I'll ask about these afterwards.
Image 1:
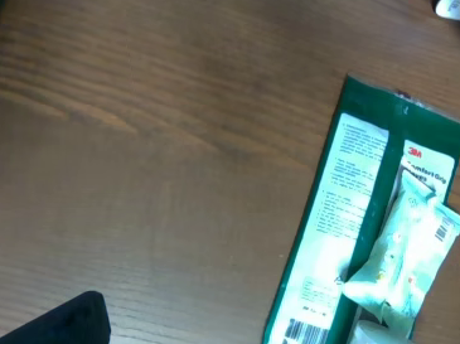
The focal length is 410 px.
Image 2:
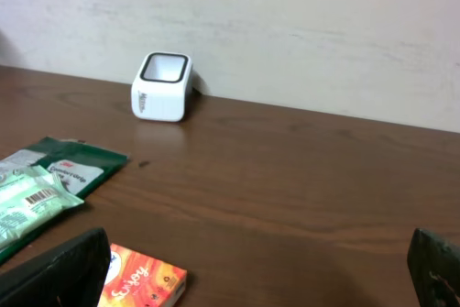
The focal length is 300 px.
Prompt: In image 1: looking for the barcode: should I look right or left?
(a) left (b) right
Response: (b) right

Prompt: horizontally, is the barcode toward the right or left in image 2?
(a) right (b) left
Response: (b) left

